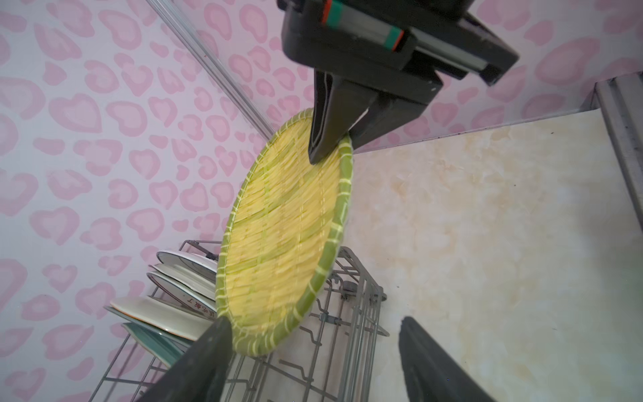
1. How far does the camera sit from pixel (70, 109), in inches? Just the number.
17.0
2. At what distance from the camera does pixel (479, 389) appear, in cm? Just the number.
5.9
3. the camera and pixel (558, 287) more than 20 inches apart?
No.
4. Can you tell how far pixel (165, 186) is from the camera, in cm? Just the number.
54.7
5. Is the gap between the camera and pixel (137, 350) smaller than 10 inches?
No.
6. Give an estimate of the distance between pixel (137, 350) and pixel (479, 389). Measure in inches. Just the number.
26.2
